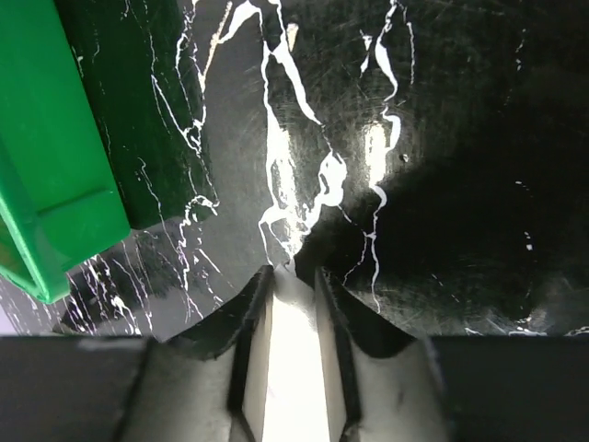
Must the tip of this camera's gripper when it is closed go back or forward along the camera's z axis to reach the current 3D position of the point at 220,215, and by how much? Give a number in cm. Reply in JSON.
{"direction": "forward", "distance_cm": 2.7}

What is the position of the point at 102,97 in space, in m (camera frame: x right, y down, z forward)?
(-0.105, -0.068, 0.191)

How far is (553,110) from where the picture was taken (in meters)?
0.085

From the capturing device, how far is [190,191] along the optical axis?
181 millimetres

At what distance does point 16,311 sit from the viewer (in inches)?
24.12

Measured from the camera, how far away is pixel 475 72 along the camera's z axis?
9.1 centimetres

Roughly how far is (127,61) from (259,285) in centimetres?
12.9

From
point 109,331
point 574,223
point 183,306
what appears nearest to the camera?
point 574,223

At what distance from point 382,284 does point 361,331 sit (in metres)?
0.059

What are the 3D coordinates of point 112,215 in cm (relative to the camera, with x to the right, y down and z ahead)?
(-11.2, -0.6, 21.7)

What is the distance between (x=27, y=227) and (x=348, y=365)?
6.93 inches

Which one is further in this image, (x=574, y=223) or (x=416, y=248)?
(x=416, y=248)

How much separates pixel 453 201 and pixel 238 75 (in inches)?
3.48

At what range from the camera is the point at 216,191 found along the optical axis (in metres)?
0.170

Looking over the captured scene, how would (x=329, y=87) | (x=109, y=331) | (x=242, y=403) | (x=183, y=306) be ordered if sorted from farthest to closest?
(x=109, y=331)
(x=183, y=306)
(x=329, y=87)
(x=242, y=403)

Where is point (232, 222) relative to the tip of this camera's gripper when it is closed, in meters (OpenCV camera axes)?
(-0.030, -0.021, 0.023)

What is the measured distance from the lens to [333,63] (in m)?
0.112

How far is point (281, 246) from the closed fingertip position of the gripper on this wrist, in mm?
16

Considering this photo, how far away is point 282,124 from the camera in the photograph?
0.132 m

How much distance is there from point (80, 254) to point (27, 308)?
0.464m

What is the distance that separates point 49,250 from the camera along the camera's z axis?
0.592ft

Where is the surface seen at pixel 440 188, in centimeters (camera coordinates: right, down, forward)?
(4.3, -1.1, 10.9)

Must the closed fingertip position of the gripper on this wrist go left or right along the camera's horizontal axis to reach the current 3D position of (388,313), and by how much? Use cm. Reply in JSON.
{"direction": "right", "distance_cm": 3.7}

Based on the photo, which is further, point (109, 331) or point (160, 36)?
point (109, 331)

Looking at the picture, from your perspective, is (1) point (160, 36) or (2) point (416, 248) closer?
(2) point (416, 248)

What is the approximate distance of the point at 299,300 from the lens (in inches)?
6.60
